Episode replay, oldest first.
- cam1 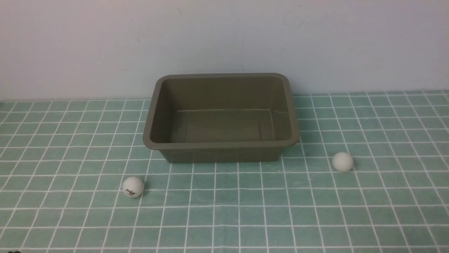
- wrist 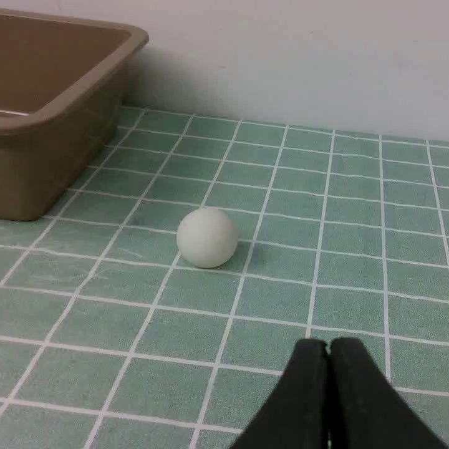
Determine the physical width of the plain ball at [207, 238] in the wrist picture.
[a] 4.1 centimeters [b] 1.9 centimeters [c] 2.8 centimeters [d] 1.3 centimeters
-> [a]
